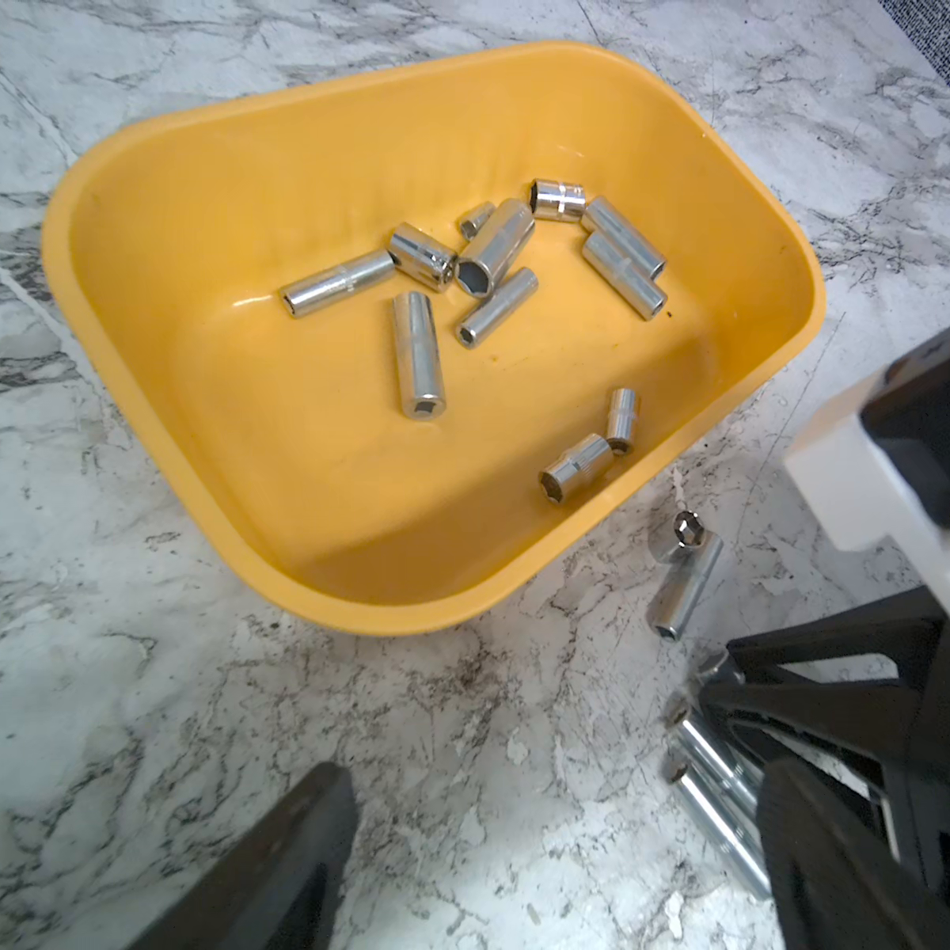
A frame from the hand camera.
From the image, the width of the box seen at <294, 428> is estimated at 6.2 inches.
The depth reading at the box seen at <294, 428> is 7.4 inches.
